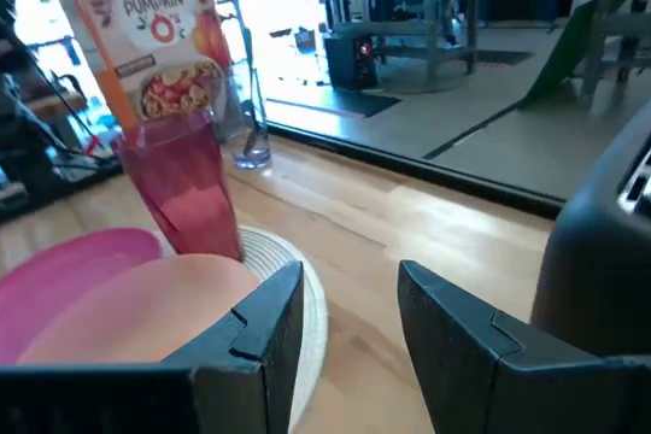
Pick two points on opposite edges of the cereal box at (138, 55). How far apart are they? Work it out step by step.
Physical size ~ 22.0 cm
Endpoints: (89, 65), (224, 40)
Size in pixels = sqrt((224 - 89)**2 + (65 - 40)**2) = 137 px
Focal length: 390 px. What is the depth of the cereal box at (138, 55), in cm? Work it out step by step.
Distance from the camera = focal length * physical size / size in pixels = 390 * 22.0 / 137 = 62.6 cm
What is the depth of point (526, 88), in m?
2.458
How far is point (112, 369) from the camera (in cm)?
3.4
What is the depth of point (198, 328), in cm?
34.2
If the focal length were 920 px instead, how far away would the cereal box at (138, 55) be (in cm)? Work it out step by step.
Distance from the camera = focal length * physical size / size in pixels = 920 * 22.0 / 137 = 147.7 cm
